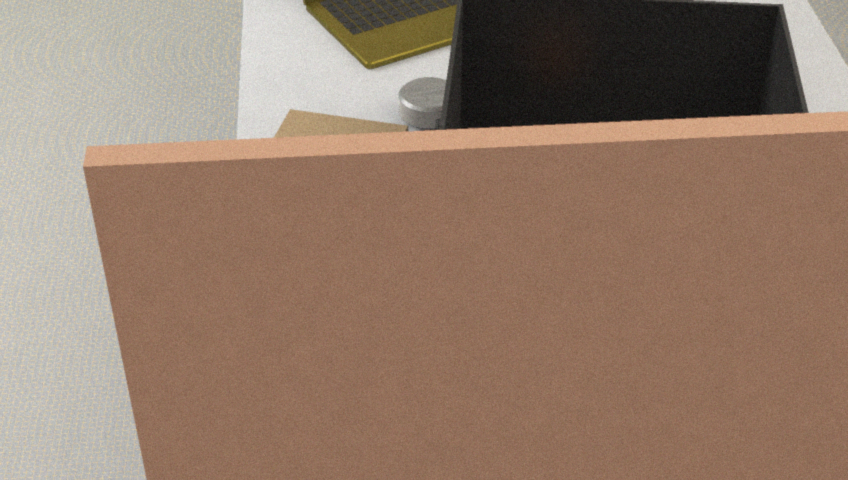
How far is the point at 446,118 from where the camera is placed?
1452 millimetres

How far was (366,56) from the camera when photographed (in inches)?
75.99

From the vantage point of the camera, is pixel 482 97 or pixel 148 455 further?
pixel 482 97

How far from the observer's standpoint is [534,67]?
171.5 centimetres

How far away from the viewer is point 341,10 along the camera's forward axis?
203.3cm

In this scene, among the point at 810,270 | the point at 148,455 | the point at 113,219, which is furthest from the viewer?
the point at 148,455

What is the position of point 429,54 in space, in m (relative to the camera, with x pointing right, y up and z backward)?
(0.008, 0.274, -1.957)

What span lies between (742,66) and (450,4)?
0.531 metres

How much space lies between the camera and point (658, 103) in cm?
173.3

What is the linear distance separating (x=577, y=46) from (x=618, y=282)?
0.891 meters

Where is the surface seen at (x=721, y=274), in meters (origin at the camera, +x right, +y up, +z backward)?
(0.190, -0.022, -0.847)

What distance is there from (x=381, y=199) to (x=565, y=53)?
3.144ft

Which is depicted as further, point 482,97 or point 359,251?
point 482,97

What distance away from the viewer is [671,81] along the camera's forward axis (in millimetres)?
1710

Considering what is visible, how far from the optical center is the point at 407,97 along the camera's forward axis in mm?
1806

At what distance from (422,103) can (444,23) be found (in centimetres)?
25.5

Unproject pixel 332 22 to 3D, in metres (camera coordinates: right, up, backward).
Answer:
(-0.138, 0.329, -2.005)

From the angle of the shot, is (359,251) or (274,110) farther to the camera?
(274,110)

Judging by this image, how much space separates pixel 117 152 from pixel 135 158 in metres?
0.013

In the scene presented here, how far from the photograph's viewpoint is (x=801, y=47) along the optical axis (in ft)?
6.471

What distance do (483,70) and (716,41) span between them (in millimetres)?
298

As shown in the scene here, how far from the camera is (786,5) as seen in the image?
206.9cm

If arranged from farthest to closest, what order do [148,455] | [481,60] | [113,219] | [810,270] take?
[481,60] > [148,455] > [810,270] > [113,219]
